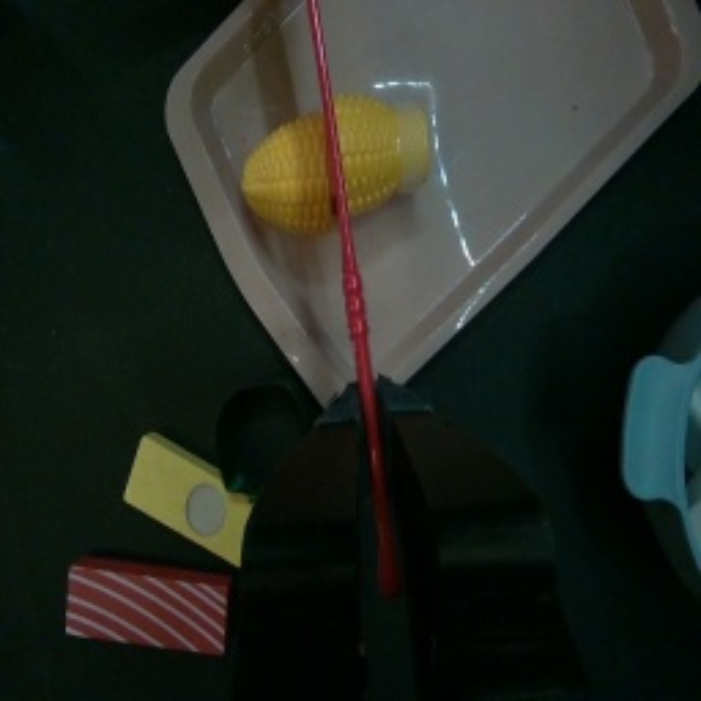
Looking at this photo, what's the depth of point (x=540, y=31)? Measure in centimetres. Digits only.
21.1
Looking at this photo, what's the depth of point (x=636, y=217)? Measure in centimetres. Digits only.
21.3
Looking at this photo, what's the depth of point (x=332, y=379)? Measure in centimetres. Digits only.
19.5
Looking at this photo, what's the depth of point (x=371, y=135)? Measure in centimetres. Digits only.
17.0
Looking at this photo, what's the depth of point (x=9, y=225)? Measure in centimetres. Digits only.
21.1
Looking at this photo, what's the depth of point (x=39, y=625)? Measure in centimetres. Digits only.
20.6
